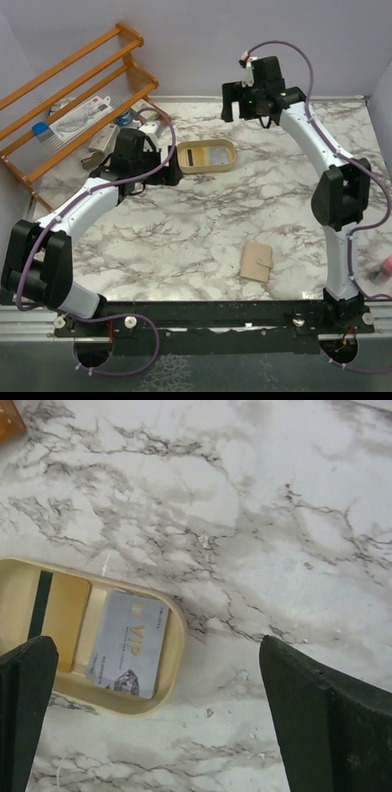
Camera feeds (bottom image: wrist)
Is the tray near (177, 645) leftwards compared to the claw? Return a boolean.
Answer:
false
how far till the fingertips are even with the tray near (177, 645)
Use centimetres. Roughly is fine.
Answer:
8
